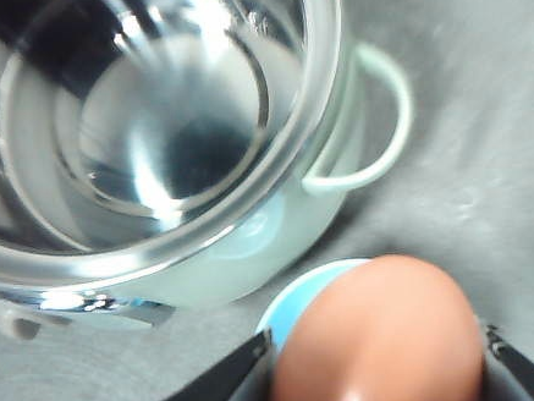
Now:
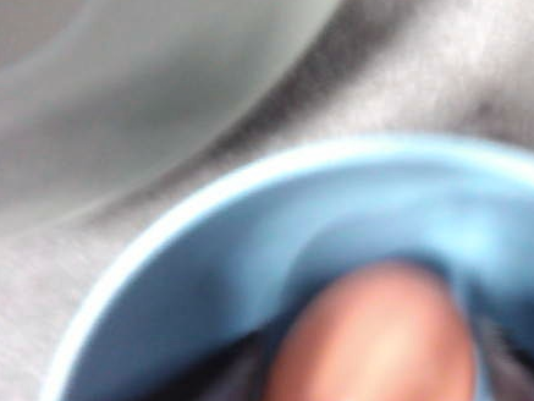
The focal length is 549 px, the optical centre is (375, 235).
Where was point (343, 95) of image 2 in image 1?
[334, 244]
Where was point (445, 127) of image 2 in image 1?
[374, 255]
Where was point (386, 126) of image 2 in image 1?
[351, 255]
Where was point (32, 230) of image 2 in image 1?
[238, 298]
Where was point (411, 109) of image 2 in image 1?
[360, 248]
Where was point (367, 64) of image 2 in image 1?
[343, 232]
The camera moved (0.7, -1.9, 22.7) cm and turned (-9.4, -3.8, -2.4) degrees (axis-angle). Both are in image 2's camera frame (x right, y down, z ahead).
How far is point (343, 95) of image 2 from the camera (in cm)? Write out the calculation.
In image 1: (334, 244)
Lens distortion: small
Without the rotation = (334, 244) rotated by (9.4, 3.8, 2.4) degrees = (372, 152)
Parallax in y = 152 - 95 = 57 px
Pixels from centre = 152 - 235 = -83 px
Depth = (focal length * move down - pixels from centre * move ahead) / parallax = (549 * (-1.9) - (-83) * 22.7) / 57 = (-1043.1 - (-1884.1)) / 57 = 841 / 57 = 14.8 cm
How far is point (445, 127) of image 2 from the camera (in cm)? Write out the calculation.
In image 1: (374, 255)
Lens distortion: small
Without the rotation = (374, 255) rotated by (9.4, 3.8, 2.4) degrees = (412, 165)
Parallax in y = 165 - 127 = 38 px
Pixels from centre = 165 - 235 = -70 px
Depth = (focal length * move down - pixels from centre * move ahead) / parallax = (549 * (-1.9) - (-70) * 22.7) / 38 = (-1043.1 - (-1589)) / 38 = 545.9 / 38 = 14.4 cm
